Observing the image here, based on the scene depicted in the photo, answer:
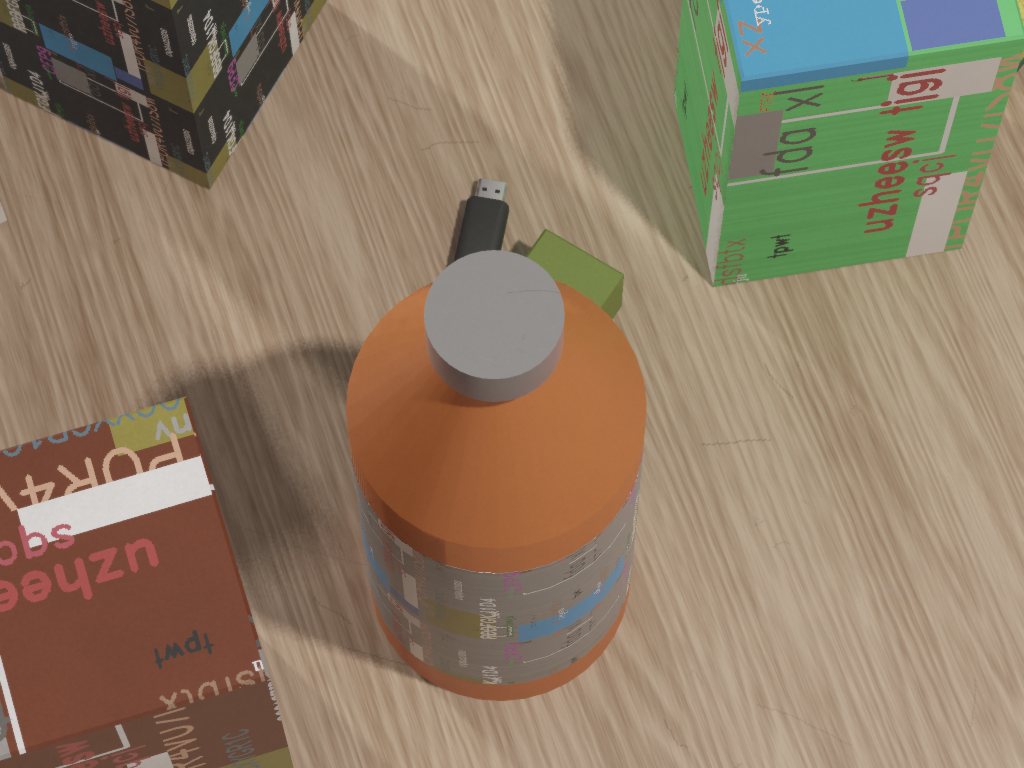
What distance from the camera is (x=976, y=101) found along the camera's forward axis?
0.781 metres

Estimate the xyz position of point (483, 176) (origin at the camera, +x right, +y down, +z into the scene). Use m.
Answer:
(-0.008, -0.058, 0.876)

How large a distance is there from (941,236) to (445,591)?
19.7cm

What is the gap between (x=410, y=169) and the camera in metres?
0.877

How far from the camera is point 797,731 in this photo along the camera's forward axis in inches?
32.10

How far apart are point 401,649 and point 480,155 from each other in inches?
5.85

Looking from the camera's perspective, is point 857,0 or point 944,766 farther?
point 944,766

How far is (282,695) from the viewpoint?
820 millimetres

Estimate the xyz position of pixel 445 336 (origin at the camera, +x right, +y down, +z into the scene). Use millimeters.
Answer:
(-14, -10, 668)

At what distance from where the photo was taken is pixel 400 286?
86.3 centimetres

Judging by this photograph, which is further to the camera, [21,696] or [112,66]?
[112,66]

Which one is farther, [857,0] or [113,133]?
[113,133]

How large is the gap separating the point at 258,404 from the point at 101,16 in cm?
11.6

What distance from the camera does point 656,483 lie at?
0.841 m

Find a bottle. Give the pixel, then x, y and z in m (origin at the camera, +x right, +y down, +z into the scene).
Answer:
(497, 476), at (-0.003, 0.020, 0.694)

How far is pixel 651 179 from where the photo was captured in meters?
0.875

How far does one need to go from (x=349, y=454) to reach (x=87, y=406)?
7.3cm

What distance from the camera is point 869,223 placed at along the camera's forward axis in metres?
0.840
